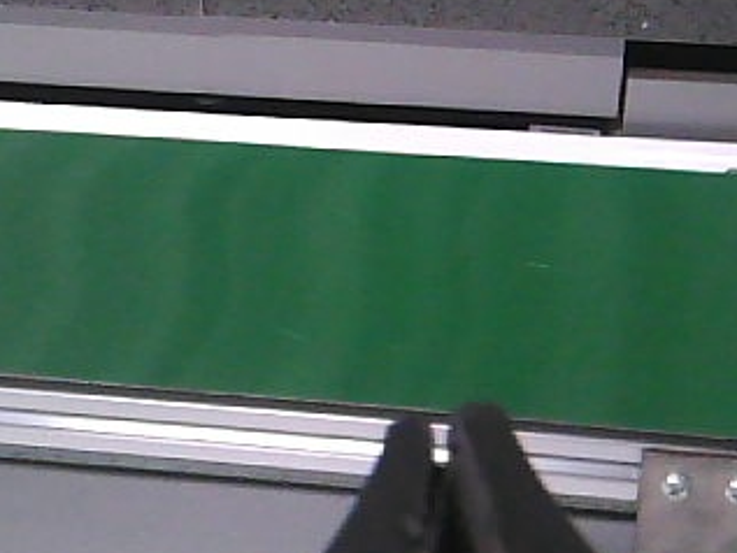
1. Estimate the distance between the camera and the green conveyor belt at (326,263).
36.6 cm
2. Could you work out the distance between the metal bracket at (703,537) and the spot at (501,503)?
22.8 cm
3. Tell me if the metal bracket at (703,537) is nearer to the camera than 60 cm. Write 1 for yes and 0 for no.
1
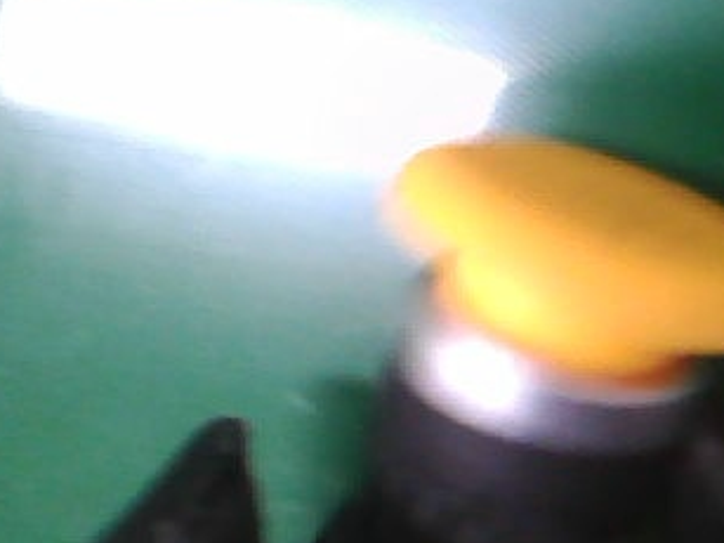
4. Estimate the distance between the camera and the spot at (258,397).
14.9 cm
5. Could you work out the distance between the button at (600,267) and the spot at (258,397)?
6.3 cm
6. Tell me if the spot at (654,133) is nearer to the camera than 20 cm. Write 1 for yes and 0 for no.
1
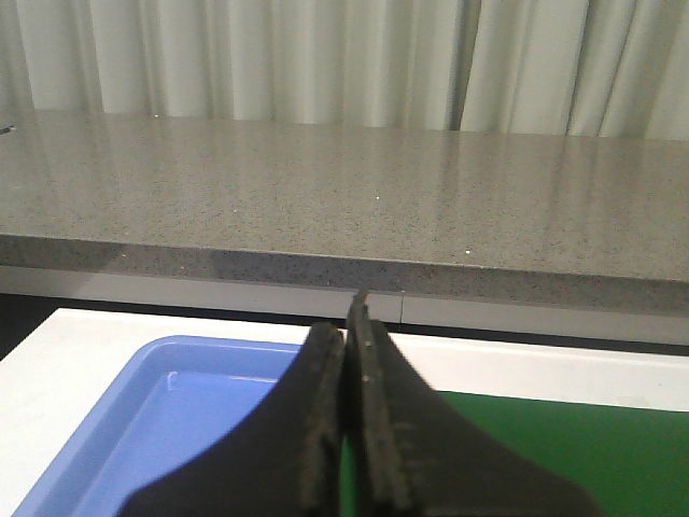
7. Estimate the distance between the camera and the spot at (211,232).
64.3 cm
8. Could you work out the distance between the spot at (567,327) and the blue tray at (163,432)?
43.8 cm
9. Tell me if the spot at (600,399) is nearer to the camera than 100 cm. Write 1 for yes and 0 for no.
1
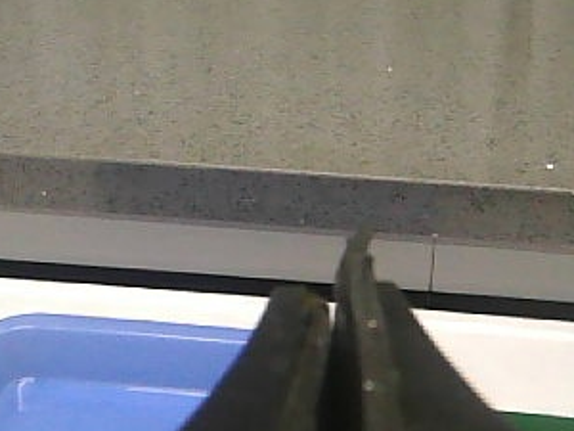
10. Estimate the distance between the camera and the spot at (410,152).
61.9 cm
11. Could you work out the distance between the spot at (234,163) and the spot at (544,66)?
30.4 cm
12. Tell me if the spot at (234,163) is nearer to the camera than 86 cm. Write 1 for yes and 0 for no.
1
